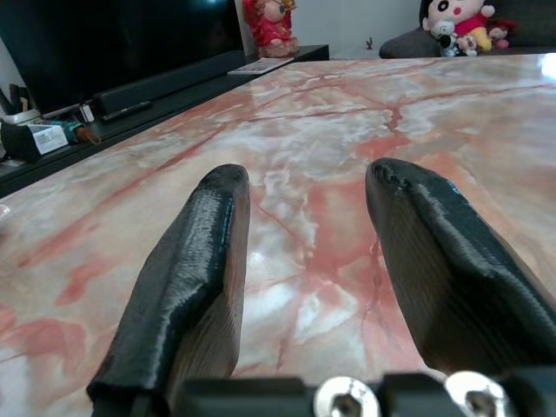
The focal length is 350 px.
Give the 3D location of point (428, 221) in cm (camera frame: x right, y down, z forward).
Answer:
(2.8, 0.3, 6.4)

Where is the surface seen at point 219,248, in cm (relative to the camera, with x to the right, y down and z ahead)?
(-1.0, 0.8, 6.0)

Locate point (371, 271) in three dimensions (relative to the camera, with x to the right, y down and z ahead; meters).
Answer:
(0.058, 0.041, 0.213)

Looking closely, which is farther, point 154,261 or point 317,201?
point 317,201

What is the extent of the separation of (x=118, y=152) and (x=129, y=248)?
0.26 meters

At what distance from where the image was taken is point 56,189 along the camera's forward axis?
412 mm

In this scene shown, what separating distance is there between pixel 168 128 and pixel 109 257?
1.066 ft

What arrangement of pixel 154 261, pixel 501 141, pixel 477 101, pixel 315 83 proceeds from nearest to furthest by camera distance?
pixel 154 261
pixel 501 141
pixel 477 101
pixel 315 83

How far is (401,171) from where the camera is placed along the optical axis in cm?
7.8

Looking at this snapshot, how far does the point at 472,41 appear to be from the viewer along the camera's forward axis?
4.584 ft

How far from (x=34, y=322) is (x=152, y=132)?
37.6cm

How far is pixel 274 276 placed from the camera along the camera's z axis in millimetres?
223

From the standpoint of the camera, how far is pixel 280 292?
211 mm

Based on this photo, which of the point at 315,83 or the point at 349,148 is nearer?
the point at 349,148

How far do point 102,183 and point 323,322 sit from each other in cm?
32.5

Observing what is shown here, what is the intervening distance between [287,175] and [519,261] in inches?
11.15

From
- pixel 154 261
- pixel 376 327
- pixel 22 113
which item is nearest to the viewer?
pixel 154 261

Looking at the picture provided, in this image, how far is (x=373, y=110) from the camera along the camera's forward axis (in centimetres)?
46.2

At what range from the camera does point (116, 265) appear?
260 millimetres

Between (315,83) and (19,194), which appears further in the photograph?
(315,83)

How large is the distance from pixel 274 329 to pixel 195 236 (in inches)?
5.54

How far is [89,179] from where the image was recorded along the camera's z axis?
42.2cm

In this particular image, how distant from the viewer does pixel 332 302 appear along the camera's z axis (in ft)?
0.65
